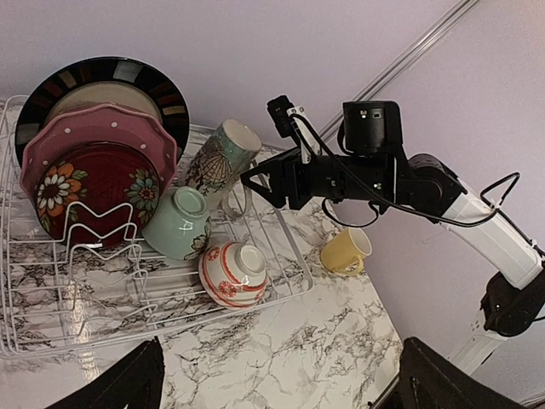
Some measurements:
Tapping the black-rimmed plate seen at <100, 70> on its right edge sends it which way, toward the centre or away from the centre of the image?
away from the centre
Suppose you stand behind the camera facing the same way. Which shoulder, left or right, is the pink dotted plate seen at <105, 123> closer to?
left
